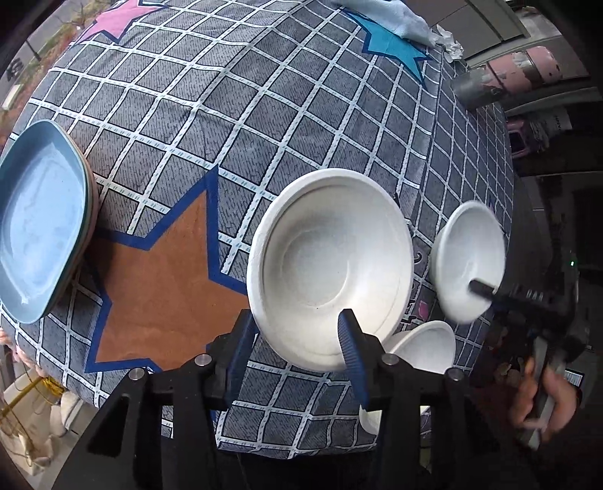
- Please compute the straight-line distance between pixel (182, 337) and pixel (459, 101). Measure in centimetres.
- 47.4 centimeters
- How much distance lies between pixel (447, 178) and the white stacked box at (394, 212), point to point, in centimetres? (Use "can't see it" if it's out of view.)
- can't see it
- depth of the checked tablecloth at (225, 112)
Measure in centimetres. (Use "can't see it" if it's out of view.)
- 14.3 centimeters
- Work out how far pixel (427, 195) is from the camera's viewpoint. Measure in centimetres.
- 21.0 centimeters
